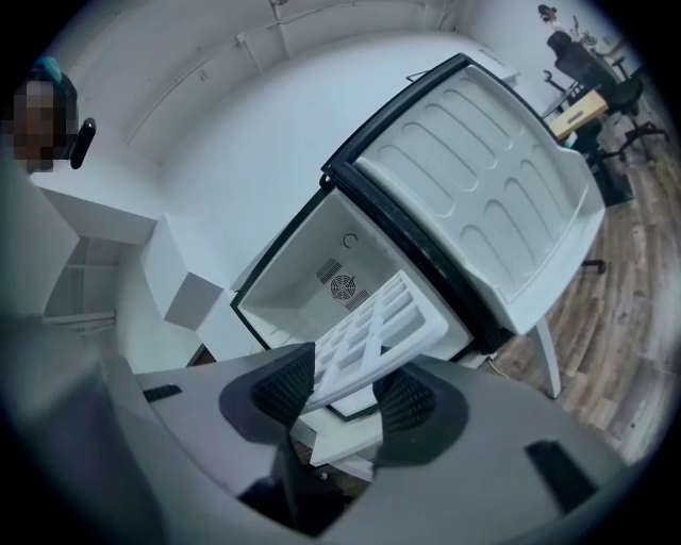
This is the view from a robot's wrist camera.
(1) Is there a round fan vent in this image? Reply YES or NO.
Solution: YES
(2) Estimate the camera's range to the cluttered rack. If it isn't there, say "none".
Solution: none
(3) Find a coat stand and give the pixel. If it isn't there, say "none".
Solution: none
